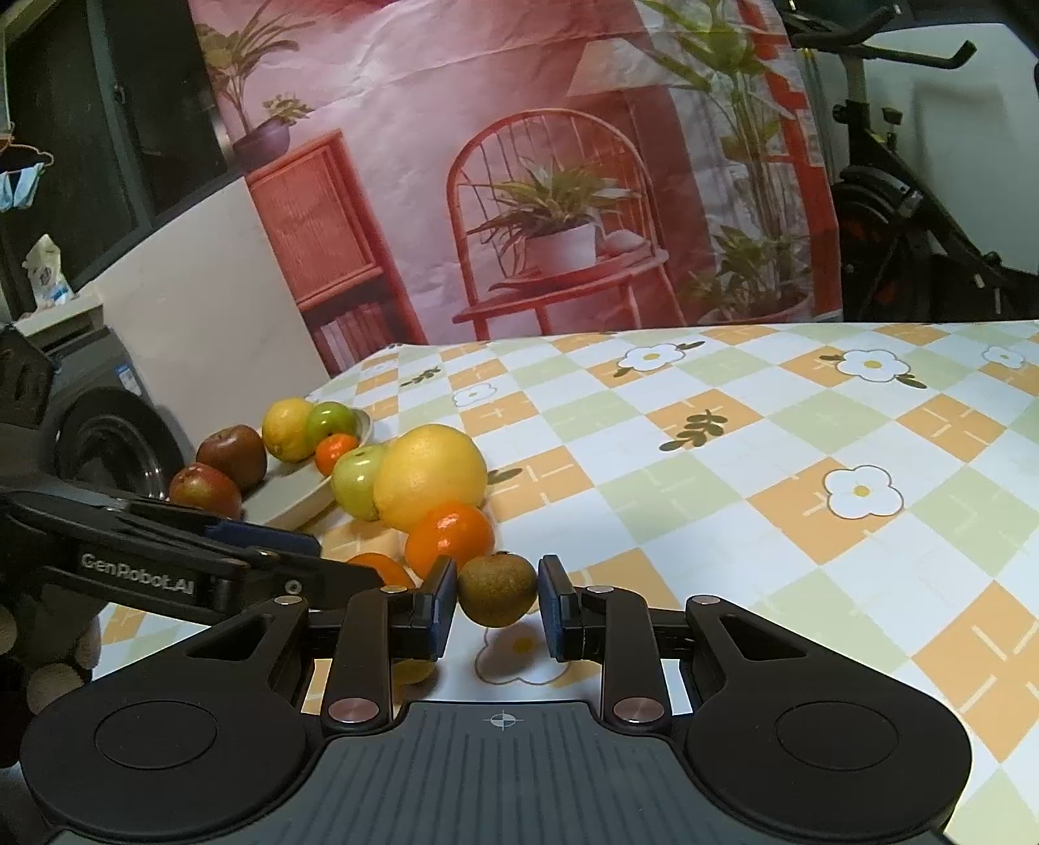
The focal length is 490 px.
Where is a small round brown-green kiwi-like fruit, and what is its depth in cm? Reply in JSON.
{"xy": [495, 585], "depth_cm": 13.6}
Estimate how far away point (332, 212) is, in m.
0.785
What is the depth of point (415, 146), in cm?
75.3
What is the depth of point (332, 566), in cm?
16.2
